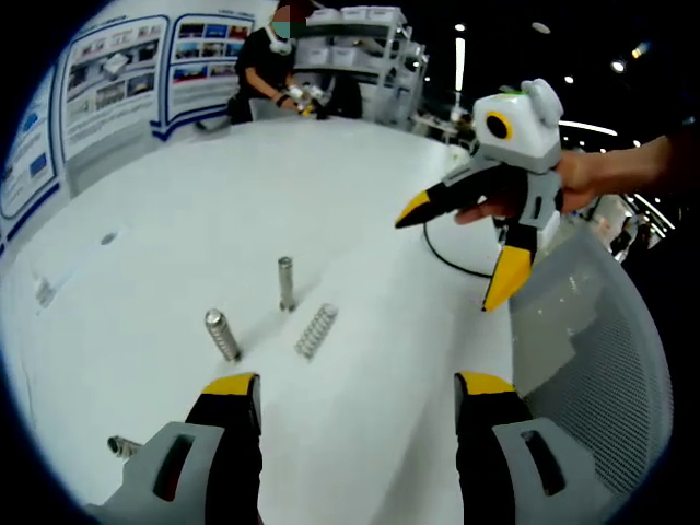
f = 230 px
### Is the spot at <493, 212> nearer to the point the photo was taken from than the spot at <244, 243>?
yes

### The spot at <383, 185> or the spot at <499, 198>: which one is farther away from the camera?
That's the spot at <383, 185>.

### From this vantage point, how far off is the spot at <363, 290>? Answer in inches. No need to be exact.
It's 10 inches away.

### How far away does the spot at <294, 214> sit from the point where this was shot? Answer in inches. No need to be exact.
The depth is 13 inches.

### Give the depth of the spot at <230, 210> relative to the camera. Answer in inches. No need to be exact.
13 inches from the camera.

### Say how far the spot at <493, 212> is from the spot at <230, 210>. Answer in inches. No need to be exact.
About 14 inches.

